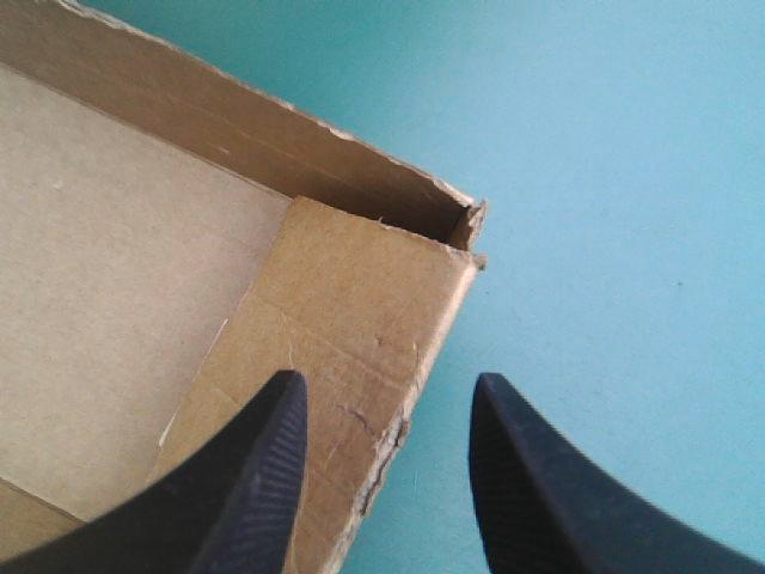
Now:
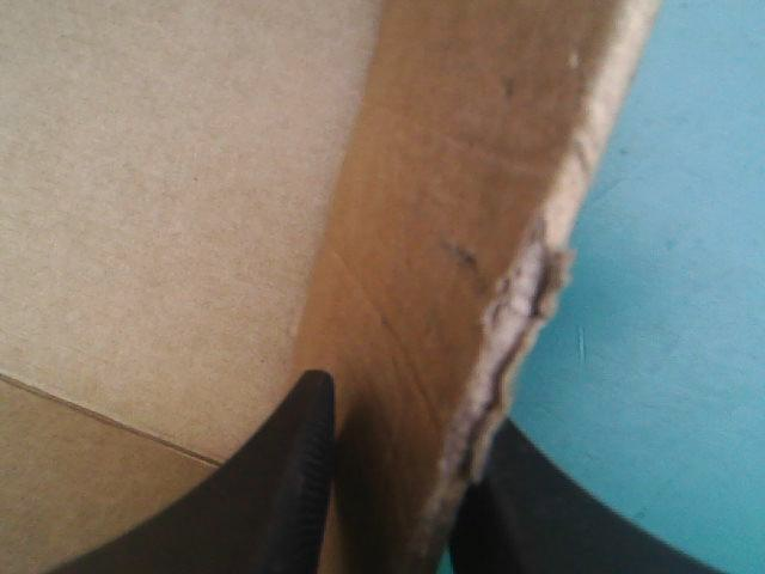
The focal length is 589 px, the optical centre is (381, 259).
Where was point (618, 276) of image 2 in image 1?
[448, 441]
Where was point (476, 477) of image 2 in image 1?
on the gripper
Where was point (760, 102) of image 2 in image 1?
[529, 349]
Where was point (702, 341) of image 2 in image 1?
hidden
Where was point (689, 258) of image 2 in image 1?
hidden
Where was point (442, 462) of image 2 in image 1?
[345, 513]
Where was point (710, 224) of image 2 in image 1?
hidden
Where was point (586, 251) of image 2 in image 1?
[431, 422]
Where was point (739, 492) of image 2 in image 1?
out of view
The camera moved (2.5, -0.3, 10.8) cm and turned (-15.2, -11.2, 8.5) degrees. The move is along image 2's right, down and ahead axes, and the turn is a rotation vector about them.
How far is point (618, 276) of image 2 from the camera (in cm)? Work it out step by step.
In image 1: (448, 441)
Lens distortion: small
Without the rotation = (448, 441) rotated by (15.2, 11.2, -8.5) degrees = (579, 263)
Disparity in x = 579 − 618 = -39 px
Pixels from centre = 579 − 381 = 198 px
Depth = (focal length × move right − pixels from centre × move ahead) / disparity = (589 × 2.5 − 198 × 10.8) / (-39) = (1472.5 − 2138.4) / (-39) = -665.9 / (-39) = 17.1 cm
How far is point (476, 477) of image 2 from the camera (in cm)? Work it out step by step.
In image 1: it moves with the camera, so can't triangulate
Estimated depth ≈ 8.4 cm
